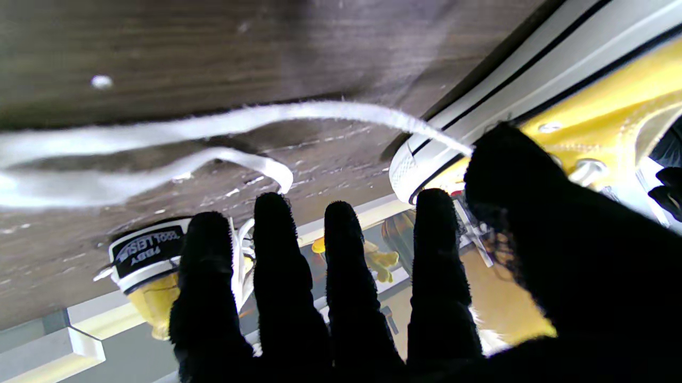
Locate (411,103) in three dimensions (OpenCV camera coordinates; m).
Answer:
(0.039, -0.050, 0.155)

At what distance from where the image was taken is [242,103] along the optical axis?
0.096m

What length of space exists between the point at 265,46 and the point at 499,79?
12.3 centimetres

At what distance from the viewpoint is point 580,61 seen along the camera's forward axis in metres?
0.109

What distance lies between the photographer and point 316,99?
4.43 inches

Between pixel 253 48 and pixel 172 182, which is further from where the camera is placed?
pixel 172 182

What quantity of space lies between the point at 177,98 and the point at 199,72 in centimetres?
1.2

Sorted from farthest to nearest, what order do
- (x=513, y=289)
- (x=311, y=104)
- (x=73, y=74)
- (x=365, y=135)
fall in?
(x=513, y=289), (x=365, y=135), (x=311, y=104), (x=73, y=74)

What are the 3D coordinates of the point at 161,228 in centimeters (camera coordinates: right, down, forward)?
(-11.1, 2.0, 18.2)

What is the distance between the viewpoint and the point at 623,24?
0.312 ft

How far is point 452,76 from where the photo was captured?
0.145 m

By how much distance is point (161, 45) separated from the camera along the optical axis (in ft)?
0.206

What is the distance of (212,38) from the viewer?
0.066m

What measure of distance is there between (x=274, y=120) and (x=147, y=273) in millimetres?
135

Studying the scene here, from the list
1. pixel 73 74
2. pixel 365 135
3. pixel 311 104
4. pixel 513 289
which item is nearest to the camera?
pixel 73 74

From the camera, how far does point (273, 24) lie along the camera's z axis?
0.229ft

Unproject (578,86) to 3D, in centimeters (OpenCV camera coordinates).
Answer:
(9.6, -4.4, 11.5)

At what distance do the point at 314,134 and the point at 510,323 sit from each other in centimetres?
71.4

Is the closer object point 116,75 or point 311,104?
point 116,75

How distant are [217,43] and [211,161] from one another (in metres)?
0.068

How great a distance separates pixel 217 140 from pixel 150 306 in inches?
5.30

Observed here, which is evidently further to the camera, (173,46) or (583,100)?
(583,100)

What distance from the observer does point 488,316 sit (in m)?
0.646
